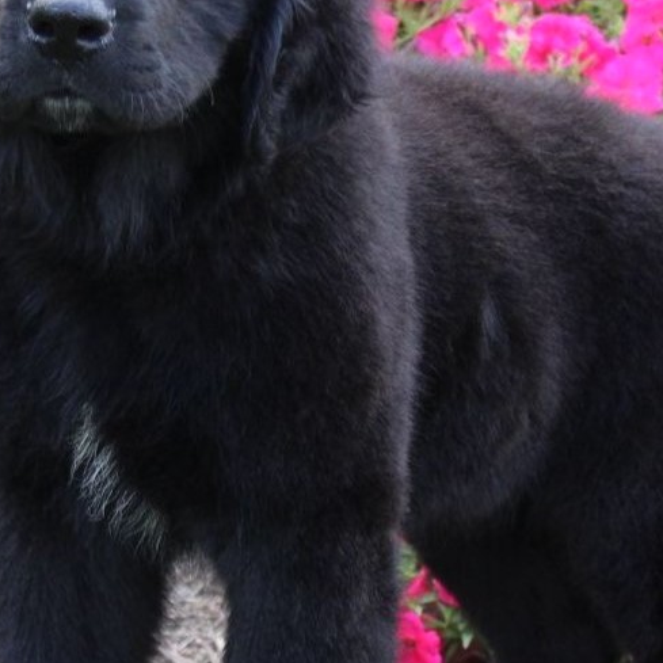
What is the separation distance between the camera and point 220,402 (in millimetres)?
2735

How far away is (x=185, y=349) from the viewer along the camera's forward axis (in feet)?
9.02

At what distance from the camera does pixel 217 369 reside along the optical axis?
2739 mm

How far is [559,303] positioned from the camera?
3320 millimetres

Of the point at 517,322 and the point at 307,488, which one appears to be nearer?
the point at 307,488

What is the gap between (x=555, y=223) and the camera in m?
3.33

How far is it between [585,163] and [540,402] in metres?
0.39

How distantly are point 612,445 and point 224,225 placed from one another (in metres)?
0.91

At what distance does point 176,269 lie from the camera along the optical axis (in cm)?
278

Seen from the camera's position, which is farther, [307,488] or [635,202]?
[635,202]

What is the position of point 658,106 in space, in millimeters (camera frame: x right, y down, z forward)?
(656, -452, 4291)

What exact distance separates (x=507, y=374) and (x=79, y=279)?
76cm

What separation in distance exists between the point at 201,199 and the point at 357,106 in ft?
0.79

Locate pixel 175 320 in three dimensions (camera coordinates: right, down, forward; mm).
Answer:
(-200, -14, 2762)

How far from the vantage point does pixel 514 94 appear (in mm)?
3481

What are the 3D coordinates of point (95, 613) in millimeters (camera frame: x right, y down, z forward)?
(-321, 385, 2948)

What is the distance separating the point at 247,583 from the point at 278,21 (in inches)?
28.6

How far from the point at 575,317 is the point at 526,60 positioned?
3.80 feet

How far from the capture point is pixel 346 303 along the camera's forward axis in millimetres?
2782

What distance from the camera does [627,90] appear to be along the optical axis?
14.0ft

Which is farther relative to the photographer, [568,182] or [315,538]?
[568,182]
